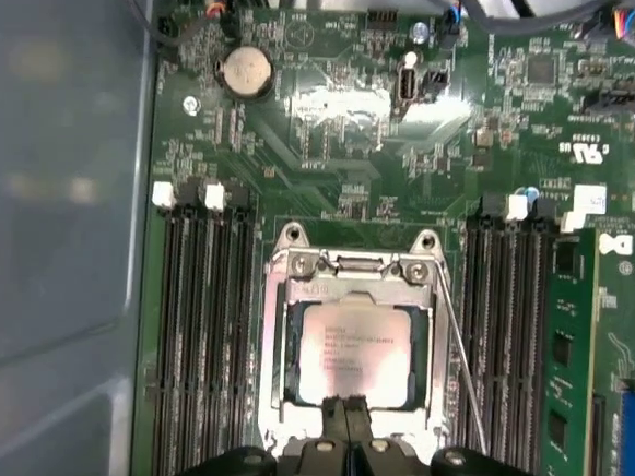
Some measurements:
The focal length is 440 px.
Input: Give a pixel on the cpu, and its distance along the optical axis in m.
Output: 349,352, 0.171 m
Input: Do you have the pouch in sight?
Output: Nope.
